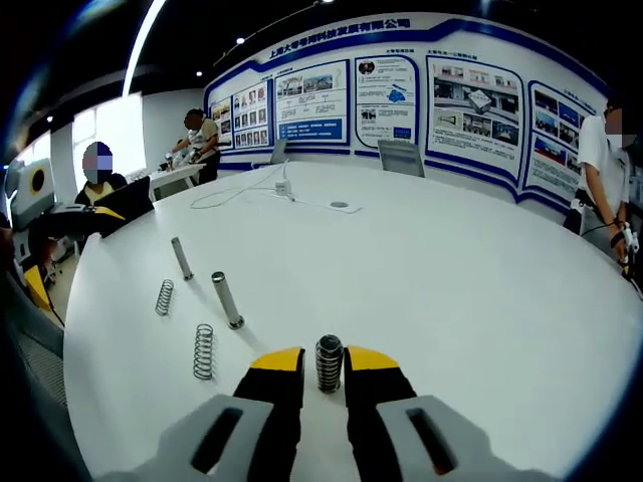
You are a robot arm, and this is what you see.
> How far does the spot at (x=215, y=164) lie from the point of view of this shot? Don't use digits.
Two thousand three hundred sixty-one millimetres
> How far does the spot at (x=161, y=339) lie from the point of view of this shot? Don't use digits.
One hundred forty-eight millimetres
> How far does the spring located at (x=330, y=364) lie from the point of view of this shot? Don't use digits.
One hundred three millimetres
